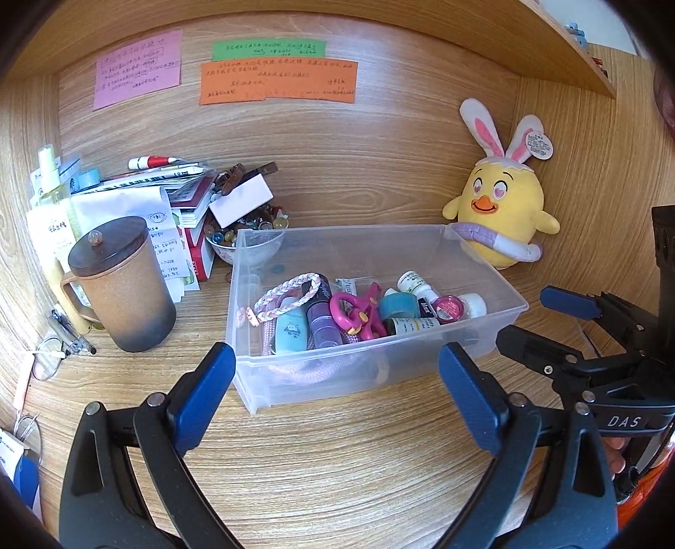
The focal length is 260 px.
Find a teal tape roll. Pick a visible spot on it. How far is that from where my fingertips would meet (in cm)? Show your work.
Where the fingertips would meet: at (336, 341), depth ≈ 13.1 cm
Teal tape roll: at (401, 303), depth ≈ 22.9 cm
Ahead = object depth − fingertip depth = 22.9 − 13.1 = 9.8 cm
Right of the fingertips ≈ 5.9 cm
Down from the fingertips ≈ -0.8 cm
Straight-line distance = √(ahead² + right² + down²) = √(9.8² + 5.9² + (-0.8)²) = 11.5 cm
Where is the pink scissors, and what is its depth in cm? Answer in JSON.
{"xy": [362, 321], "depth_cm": 20.4}
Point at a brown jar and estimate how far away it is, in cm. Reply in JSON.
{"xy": [127, 275], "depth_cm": 16.2}
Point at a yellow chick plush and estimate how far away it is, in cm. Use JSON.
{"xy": [498, 210], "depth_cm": 31.4}
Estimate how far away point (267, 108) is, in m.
0.281
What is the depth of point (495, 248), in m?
0.306
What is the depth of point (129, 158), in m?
0.253
